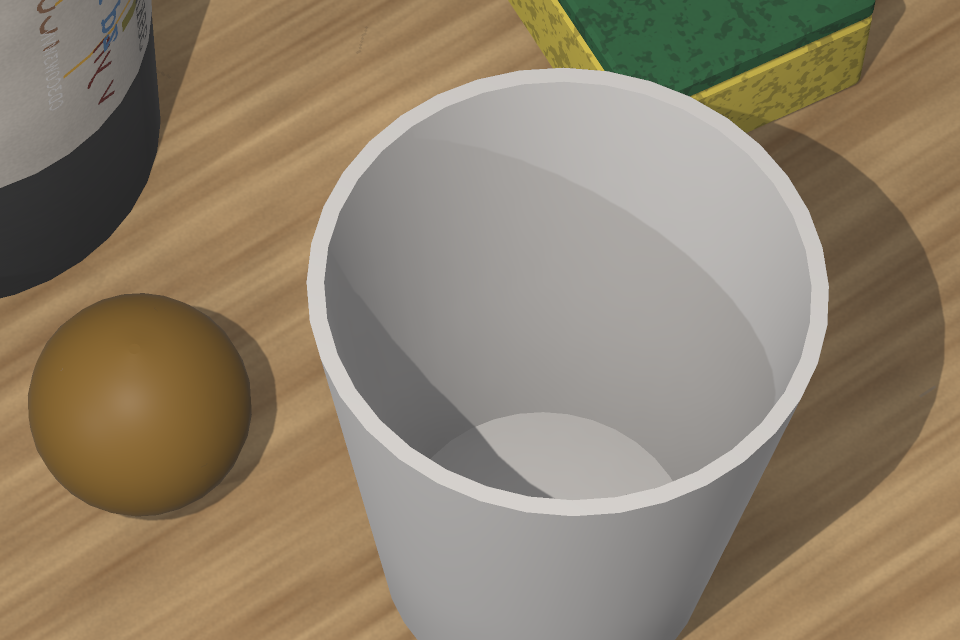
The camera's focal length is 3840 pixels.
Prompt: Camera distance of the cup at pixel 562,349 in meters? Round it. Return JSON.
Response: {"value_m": 0.74}

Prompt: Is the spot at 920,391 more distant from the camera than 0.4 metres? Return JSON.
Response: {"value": true}

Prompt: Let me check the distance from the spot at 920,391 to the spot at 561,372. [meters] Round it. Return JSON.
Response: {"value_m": 0.07}

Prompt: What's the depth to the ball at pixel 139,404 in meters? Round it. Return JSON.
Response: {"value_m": 0.72}

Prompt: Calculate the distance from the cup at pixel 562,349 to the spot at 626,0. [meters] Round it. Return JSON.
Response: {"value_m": 0.08}

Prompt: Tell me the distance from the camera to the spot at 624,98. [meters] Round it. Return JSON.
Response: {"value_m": 0.68}

